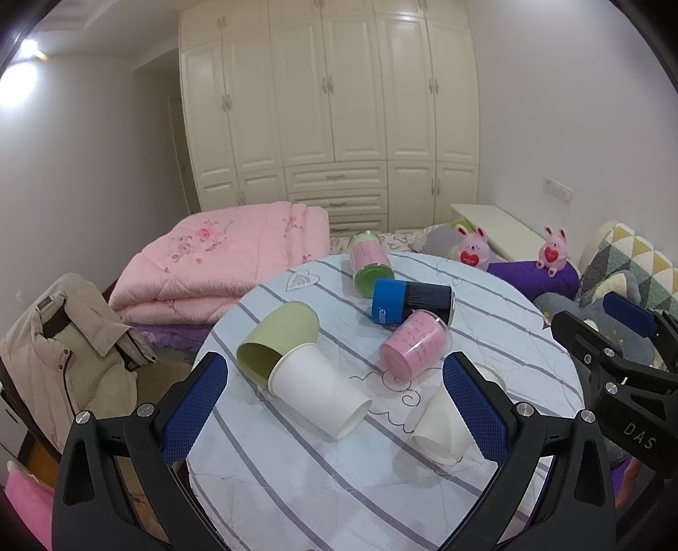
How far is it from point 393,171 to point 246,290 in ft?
5.021

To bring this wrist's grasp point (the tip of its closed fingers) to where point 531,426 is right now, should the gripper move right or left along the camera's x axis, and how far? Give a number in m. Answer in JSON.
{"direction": "right", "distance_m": 0.060}

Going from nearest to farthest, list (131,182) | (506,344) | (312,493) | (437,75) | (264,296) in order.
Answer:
(312,493)
(506,344)
(264,296)
(437,75)
(131,182)

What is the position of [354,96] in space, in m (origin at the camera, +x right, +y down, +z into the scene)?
(0.150, -1.307, 1.549)

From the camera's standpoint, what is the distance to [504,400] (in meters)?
0.068

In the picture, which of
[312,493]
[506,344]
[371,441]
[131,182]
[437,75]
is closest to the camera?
[312,493]

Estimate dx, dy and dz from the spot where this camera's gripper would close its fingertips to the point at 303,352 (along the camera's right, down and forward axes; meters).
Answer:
(-0.029, 0.039, 0.118)

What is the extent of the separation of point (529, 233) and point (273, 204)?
155.8 cm

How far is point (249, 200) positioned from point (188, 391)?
2.146 meters

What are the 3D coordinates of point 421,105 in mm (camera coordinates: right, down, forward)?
(655, -1280, 1549)

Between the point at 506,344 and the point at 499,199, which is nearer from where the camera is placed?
the point at 506,344

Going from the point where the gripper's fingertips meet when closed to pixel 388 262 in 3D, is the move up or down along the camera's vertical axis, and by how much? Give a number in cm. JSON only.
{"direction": "up", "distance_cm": 5.9}

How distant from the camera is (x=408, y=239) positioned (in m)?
1.574

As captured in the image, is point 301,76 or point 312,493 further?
point 301,76

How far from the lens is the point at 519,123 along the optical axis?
43.24 inches

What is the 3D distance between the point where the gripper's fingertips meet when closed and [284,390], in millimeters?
134

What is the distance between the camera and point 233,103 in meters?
1.562

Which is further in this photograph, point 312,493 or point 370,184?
point 370,184

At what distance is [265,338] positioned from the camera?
0.858 feet

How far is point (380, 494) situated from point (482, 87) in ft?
7.618

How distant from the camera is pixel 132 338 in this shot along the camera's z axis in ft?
2.011

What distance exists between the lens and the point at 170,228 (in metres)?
2.826

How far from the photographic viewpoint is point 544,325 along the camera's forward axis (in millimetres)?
313

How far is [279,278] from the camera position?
499mm

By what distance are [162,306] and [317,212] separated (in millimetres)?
1028

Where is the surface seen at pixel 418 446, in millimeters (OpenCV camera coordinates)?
(83, 165, 208)

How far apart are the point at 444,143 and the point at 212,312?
6.310 feet
